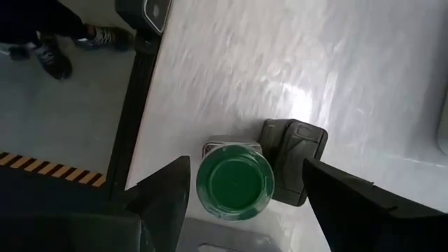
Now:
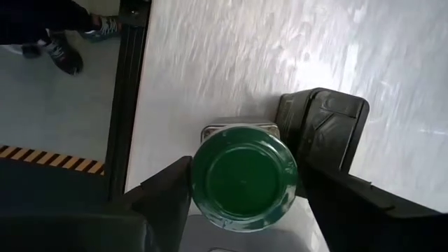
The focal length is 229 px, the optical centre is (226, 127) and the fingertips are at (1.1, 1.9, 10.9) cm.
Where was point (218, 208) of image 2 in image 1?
[216, 203]
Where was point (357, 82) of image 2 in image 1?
[325, 114]
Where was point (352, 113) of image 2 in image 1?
[315, 139]
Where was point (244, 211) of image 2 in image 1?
[235, 205]
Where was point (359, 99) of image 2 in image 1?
[321, 129]
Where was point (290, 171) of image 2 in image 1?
[268, 178]
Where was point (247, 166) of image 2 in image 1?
[240, 174]
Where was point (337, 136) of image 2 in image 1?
[305, 155]
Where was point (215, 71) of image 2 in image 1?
[212, 96]
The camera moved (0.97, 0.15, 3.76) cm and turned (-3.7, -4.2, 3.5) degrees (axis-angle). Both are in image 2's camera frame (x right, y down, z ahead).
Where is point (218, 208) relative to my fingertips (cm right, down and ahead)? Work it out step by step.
In image 1: (216, 203)
Lens distortion: small
With the camera's turn undone = (216, 203) rotated by (3.7, 4.2, -3.5) degrees = (237, 187)
Disparity in y = 187 - 208 = -21 px
Pixels from centre = 187 - 127 = 60 px
Depth = (focal length × move down - pixels from centre × move ahead) / disparity = (229 × 0.15 - 60 × 3.76) / (-21) = (34.35 - 225.6) / (-21) = -191.25 / (-21) = 9.1 cm
Right of the camera = (x - centre x) × depth / focal length = (218 - 226) × 9.1 / 229 = -0.3 cm
Down from the camera = (y - centre y) × depth / focal length = (208 - 127) × 9.1 / 229 = 3.2 cm
From the fingertips = (right, down, depth) - fingertips = (-0.3, 3.2, 9.1) - (1.1, 1.9, 10.9) = (-1.4, 1.3, -1.8) cm
Would closing now pinch that exact spot? yes
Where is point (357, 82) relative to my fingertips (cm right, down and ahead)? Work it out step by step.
In image 1: (325, 114)
Lens distortion: small, but the parallax is too slight for a reliable depth
Depth by eye ≈ 19.0 cm
Right of the camera = (x - centre x) × depth / focal length = (357 - 226) × 19.0 / 229 = 10.9 cm
Down from the camera = (y - centre y) × depth / focal length = (82 - 127) × 19.0 / 229 = -3.7 cm
From the fingertips = (right, down, depth) - fingertips = (10.9, -3.7, 19.0) - (1.1, 1.9, 10.9) = (9.8, -5.6, 8.1) cm
Would closing now pinch that exact spot? no
